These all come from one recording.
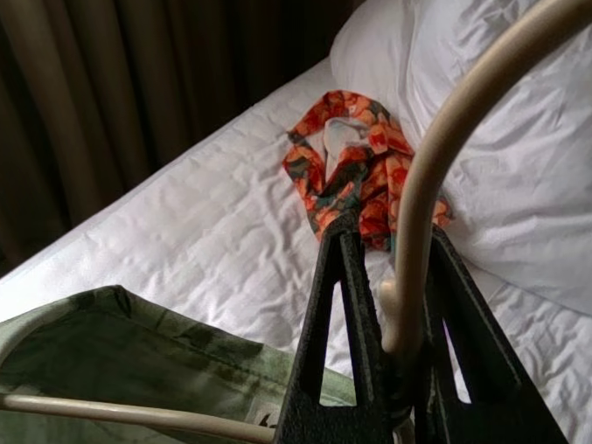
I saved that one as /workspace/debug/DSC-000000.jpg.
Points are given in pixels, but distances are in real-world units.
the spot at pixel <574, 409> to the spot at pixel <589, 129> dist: 41 cm
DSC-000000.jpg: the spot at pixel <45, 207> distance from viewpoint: 185 cm
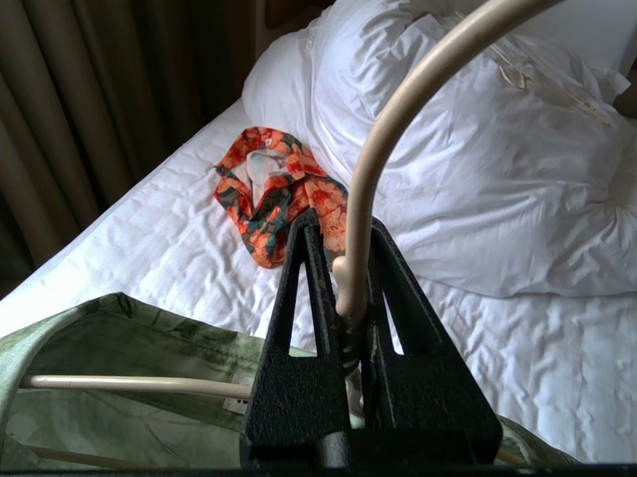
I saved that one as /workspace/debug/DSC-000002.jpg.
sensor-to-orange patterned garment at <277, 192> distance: 86 cm
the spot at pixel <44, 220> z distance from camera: 141 cm
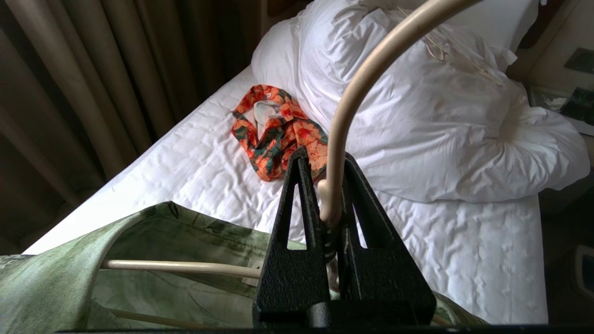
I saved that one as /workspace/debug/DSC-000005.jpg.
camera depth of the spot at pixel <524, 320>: 66 cm
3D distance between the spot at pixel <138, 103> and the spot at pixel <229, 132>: 86 cm
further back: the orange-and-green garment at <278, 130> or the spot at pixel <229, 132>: the spot at pixel <229, 132>
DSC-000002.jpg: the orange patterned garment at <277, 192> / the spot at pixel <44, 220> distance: 102 cm
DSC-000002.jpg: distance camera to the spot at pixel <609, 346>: 79 cm
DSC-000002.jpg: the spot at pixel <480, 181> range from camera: 77 cm
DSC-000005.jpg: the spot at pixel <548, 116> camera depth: 96 cm
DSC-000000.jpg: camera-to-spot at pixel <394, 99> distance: 110 cm
